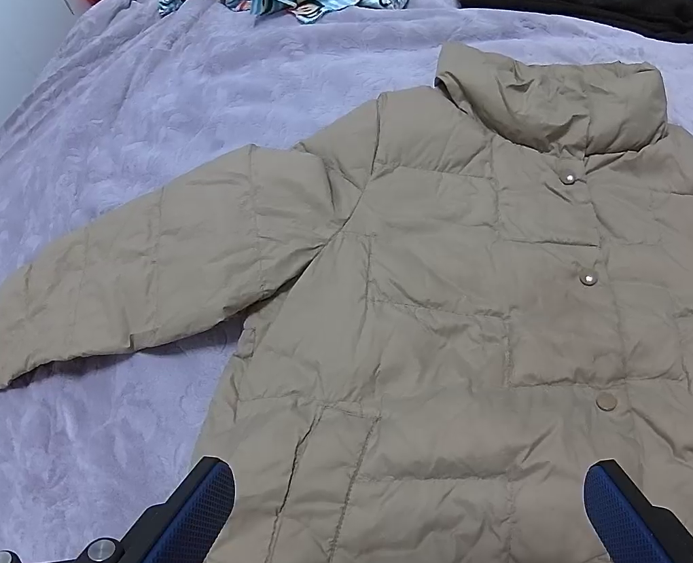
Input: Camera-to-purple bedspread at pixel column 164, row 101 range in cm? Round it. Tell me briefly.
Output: 51 cm from the camera.
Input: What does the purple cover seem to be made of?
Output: It seems to be made of soft, plush fabric.
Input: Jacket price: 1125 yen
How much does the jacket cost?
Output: The jacket costs 1125 yen.
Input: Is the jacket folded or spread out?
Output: Spread out flat
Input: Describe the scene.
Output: A beige quilted jacket with a high collar lies on a soft, pale purple cover, one sleeve stretched out to the left. Parts of a black cloth item and a blue patterned one show at the top edge. Two dark gripper fingers with blue pads reach in from the bottom.
